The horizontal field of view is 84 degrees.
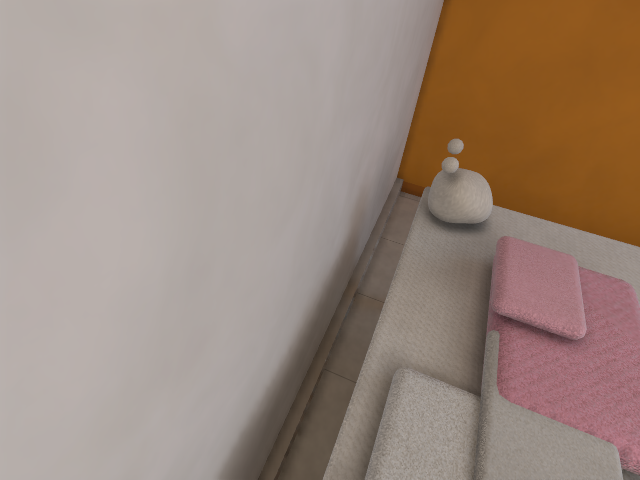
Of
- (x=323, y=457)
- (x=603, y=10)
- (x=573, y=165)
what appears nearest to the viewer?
(x=323, y=457)

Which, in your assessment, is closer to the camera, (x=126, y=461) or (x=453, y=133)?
(x=126, y=461)

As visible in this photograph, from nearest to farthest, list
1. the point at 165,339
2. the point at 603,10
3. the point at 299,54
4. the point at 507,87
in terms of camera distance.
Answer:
the point at 165,339 < the point at 299,54 < the point at 603,10 < the point at 507,87

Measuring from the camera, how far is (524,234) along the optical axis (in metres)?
1.17

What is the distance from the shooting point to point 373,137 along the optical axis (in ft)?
3.69

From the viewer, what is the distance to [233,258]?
1.531ft

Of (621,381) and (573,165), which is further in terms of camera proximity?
(573,165)

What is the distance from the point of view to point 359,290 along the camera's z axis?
1.86 m

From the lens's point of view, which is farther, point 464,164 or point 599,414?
point 464,164

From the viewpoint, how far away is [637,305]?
885 millimetres

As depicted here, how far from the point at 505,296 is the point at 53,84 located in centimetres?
86.7

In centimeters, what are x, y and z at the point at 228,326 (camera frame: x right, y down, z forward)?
(-13.6, 12.8, 52.5)

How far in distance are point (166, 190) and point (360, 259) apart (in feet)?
5.30

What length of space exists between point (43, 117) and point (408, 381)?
2.431ft

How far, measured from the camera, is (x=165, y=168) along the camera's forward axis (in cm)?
29.3

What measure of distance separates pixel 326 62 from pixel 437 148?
178.9 centimetres

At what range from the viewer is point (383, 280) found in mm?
1914

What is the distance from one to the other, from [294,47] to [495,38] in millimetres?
1698

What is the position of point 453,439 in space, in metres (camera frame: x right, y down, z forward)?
(0.253, 0.378, 0.671)

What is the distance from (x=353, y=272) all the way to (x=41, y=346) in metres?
1.62

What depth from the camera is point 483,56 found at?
1.76 m

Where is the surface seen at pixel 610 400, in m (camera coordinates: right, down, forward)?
(0.580, 0.320, 0.707)

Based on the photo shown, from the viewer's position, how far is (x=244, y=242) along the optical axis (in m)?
0.48
